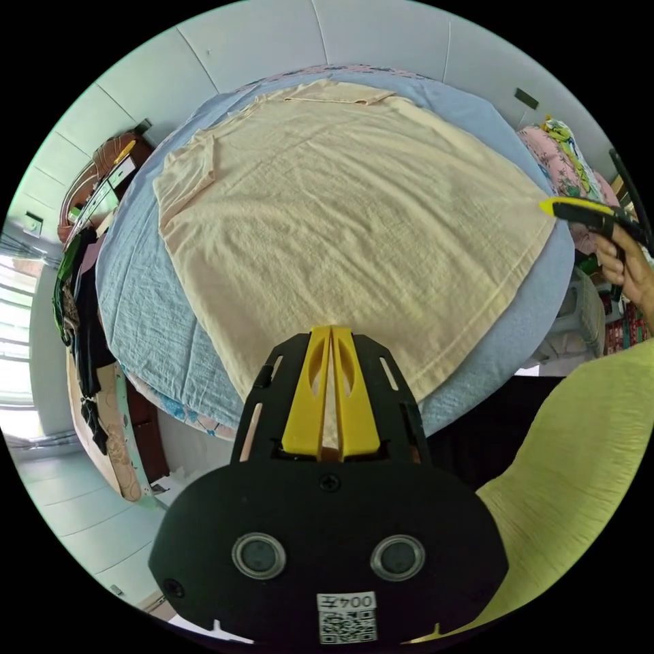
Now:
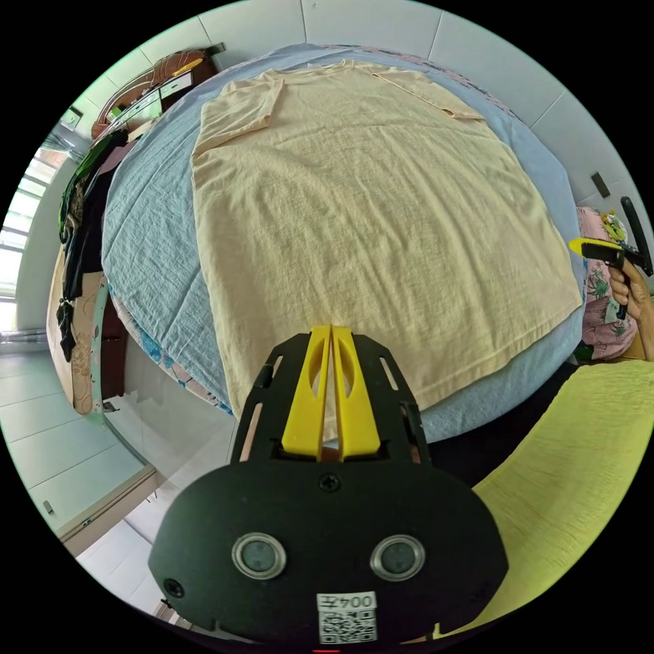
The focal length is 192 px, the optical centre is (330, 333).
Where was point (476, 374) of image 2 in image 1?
[491, 316]
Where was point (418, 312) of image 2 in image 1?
[406, 280]
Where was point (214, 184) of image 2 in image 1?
[187, 244]
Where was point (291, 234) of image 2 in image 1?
[265, 259]
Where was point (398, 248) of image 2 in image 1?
[363, 233]
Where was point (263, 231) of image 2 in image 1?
[240, 267]
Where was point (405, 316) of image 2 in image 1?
[394, 289]
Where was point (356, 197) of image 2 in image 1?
[309, 207]
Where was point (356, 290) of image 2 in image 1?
[340, 284]
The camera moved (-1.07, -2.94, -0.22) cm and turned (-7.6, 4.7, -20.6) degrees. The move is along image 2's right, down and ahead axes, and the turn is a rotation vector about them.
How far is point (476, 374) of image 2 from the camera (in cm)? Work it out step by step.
Match in image 1: (491, 316)
Lens distortion: too large to triangulate
Depth by eye ≈ 19.0 cm
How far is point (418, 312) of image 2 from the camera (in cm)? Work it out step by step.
Match in image 1: (406, 280)
Lens distortion: small
Corrected for the turn = (406, 280) rotated by (7.6, -4.7, 20.6) degrees = (409, 282)
Shift in y = 282 − 312 = -30 px
Pixels from centre = 282 − 333 = -51 px
Depth = (focal length × move down − pixels from centre × move ahead) ÷ shift = (192 × (-2.94) − (-51) × (-0.22)) ÷ (-30) = (-564.48 − 11.22) ÷ (-30) = -575.7 ÷ (-30) = 19.2 cm
